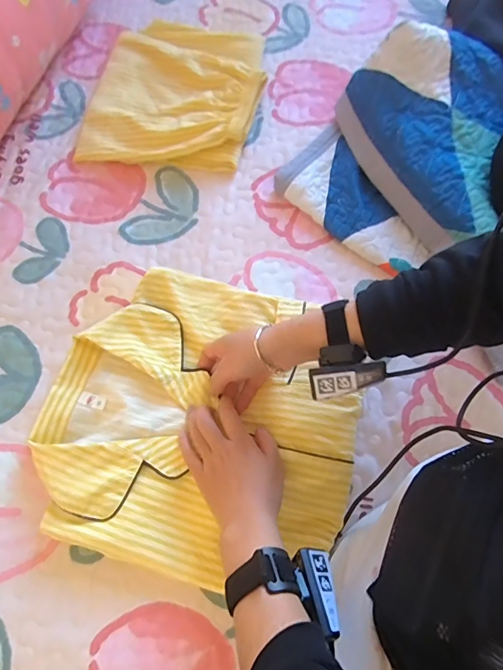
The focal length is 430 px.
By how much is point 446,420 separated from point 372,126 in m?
0.39

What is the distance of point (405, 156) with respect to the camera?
560 millimetres

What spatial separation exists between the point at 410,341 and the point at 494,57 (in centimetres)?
46.6

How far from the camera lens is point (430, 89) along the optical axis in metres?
0.57

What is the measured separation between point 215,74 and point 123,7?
27.5cm

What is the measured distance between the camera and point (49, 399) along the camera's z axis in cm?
50.2

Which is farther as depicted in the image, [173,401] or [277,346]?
[173,401]

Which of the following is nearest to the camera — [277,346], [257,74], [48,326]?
[277,346]

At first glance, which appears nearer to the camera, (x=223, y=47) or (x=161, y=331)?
(x=161, y=331)

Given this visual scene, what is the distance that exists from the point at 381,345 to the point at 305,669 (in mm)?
256

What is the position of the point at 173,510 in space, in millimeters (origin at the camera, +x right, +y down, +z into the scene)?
(-83, 185, 455)

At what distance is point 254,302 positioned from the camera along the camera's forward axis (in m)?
0.54

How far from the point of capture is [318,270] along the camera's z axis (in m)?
0.57

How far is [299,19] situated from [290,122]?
0.22 meters

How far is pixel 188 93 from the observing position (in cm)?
66.0

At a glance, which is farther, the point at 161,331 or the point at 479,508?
the point at 161,331

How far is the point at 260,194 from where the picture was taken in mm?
622

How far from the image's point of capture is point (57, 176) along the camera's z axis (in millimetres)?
633

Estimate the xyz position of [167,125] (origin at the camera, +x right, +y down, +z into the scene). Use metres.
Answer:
(-0.123, -0.307, 0.630)

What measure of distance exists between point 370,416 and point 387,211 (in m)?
0.27

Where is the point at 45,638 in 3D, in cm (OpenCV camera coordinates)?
(-20.1, 29.6, 42.1)

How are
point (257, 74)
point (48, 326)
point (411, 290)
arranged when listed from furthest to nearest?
point (257, 74)
point (48, 326)
point (411, 290)

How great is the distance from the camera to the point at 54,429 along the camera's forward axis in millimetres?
487
